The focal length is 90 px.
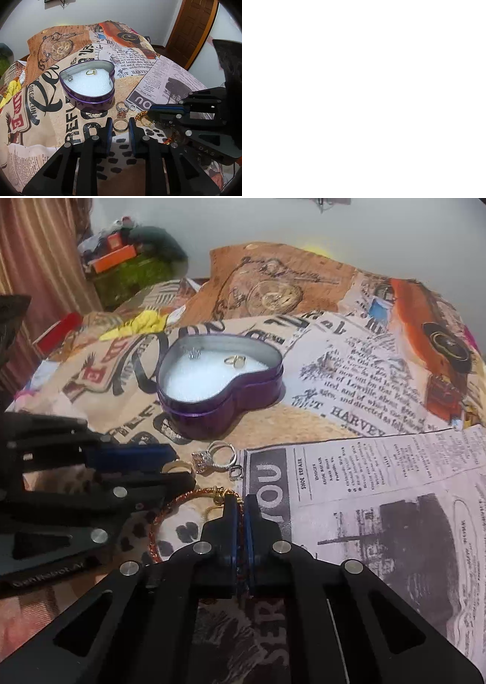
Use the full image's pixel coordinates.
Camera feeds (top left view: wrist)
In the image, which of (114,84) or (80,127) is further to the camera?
(114,84)

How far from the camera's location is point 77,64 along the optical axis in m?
0.155

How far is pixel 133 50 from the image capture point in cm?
27.5

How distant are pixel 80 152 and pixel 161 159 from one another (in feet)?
0.208

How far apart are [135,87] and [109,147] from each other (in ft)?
0.422

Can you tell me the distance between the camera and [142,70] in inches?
8.50

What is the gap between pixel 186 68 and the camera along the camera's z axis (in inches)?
38.01

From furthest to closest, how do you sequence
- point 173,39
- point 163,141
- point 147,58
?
point 173,39, point 147,58, point 163,141

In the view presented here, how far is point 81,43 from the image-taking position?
1.134 feet

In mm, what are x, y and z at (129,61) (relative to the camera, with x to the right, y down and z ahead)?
(23, -92, 228)

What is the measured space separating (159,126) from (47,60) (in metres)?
0.496

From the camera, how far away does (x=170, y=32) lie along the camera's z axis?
57.54 inches

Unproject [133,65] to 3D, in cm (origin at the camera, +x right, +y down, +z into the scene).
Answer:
(3.2, -7.9, 22.3)

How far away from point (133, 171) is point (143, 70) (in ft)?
0.676

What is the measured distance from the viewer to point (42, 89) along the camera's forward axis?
0.151 metres

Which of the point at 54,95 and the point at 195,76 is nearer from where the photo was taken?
the point at 54,95

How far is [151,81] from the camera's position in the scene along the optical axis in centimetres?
19.7
